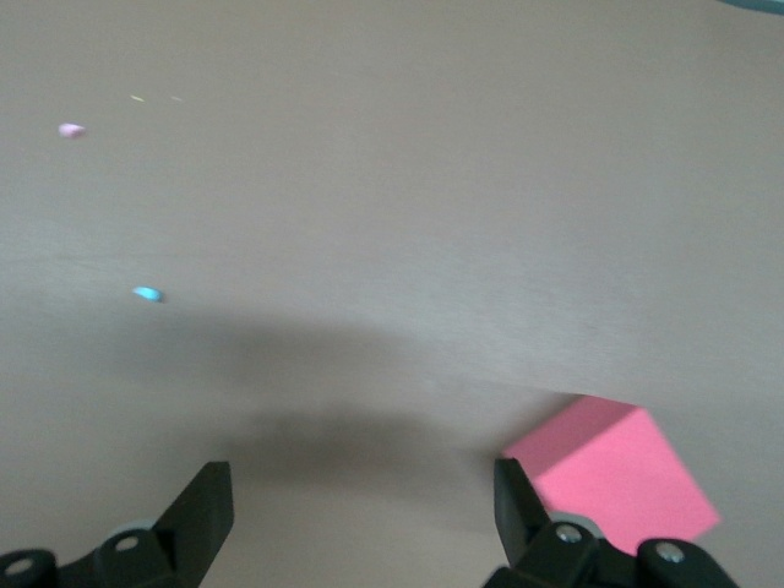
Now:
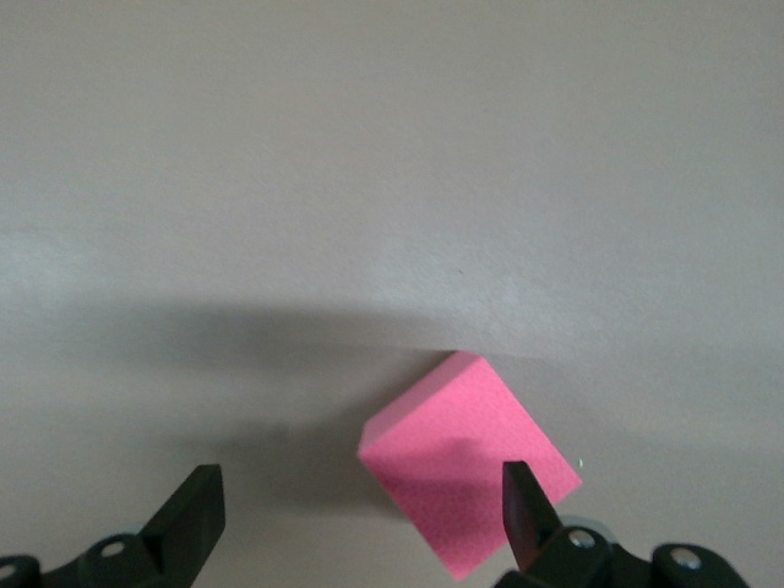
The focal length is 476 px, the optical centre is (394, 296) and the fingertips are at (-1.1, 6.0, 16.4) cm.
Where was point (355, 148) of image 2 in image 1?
[505, 215]
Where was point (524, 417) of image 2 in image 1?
[672, 460]
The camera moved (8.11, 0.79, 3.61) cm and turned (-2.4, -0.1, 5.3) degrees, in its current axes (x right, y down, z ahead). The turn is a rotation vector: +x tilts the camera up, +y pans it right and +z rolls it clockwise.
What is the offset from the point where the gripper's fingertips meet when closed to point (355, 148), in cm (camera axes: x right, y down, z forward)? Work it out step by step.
Same point in image 1: (505, 215)
Lens distortion: small
Corrected for the turn = (505, 215) rotated by (2.4, 0.1, -5.3) degrees = (498, 184)
Parallax in x = 498 − 355 = 143 px
Pixels from centre = 498 − 394 = 104 px
Depth = (focal length × move right − pixels from centre × move ahead) / parallax = (476 × 8.11 − 104 × 3.61) / 143 = (3860.36 − 375.44) / 143 = 3484.92 / 143 = 24.4 cm
Right of the camera = (x − centre x) × depth / focal length = (355 − 394) × 24.4 / 476 = -2.0 cm
Down from the camera = (y − centre y) × depth / focal length = (148 − 296) × 24.4 / 476 = -7.6 cm
Offset = (right, down, depth) − fingertips = (-2.0, -7.6, 24.4) − (-1.1, 6.0, 16.4) = (-0.9, -13.6, 8.0) cm
Would the fingertips close on that exact spot? no
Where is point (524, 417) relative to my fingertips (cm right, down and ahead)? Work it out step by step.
Same point in image 1: (672, 460)
Lens distortion: small
Corrected for the turn = (672, 460) rotated by (2.4, 0.1, -5.3) degrees = (683, 412)
Parallax in x = 683 − 524 = 159 px
Pixels from centre = 683 − 394 = 289 px
Depth = (focal length × move right − pixels from centre × move ahead) / parallax = (476 × 8.11 − 289 × 3.61) / 159 = (3860.36 − 1043.29) / 159 = 2817.07 / 159 = 17.7 cm
Right of the camera = (x − centre x) × depth / focal length = (524 − 394) × 17.7 / 476 = 4.8 cm
Down from the camera = (y − centre y) × depth / focal length = (417 − 296) × 17.7 / 476 = 4.5 cm
Offset = (right, down, depth) − fingertips = (4.8, 4.5, 17.7) − (-1.1, 6.0, 16.4) = (5.9, -1.5, 1.3) cm
Would the fingertips close on that exact spot? no
